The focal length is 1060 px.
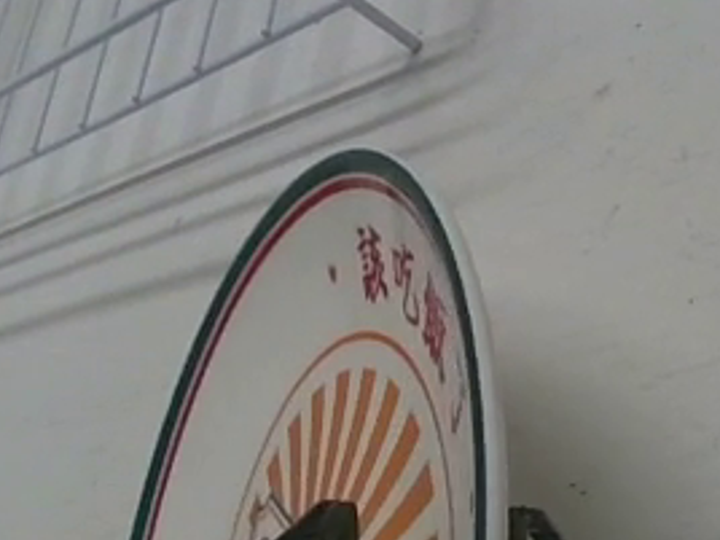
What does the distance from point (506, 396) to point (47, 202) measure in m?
0.25

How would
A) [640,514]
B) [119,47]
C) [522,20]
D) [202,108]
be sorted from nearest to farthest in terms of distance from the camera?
[640,514] → [522,20] → [202,108] → [119,47]

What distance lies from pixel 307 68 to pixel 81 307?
108 millimetres

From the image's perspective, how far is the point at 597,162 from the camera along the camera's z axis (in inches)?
8.90

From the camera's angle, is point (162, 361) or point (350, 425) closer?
point (350, 425)

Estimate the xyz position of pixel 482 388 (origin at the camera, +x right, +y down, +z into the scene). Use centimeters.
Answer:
(1.5, 1.4, 12.7)

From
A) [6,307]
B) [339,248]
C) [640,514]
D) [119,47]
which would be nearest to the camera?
[640,514]

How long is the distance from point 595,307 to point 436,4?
12.0 cm

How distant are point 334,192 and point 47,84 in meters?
0.29

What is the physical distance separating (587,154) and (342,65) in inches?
4.09

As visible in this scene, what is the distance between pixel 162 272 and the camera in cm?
32.8

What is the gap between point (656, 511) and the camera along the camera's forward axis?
177mm

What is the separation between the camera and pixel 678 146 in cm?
21.3

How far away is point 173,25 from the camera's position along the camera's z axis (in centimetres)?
40.0

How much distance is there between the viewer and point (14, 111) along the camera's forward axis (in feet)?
1.54

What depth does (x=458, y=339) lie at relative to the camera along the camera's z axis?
14.2cm

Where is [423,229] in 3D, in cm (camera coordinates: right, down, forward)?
(1.0, -0.6, 16.2)

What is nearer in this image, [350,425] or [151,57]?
[350,425]

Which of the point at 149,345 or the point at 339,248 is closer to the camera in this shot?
the point at 339,248

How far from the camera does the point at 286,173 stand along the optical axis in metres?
0.31

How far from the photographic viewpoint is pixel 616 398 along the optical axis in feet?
0.64

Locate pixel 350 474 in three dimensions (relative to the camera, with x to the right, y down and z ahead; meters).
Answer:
(-0.002, 0.037, 0.187)

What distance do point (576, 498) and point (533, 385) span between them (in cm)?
2.8
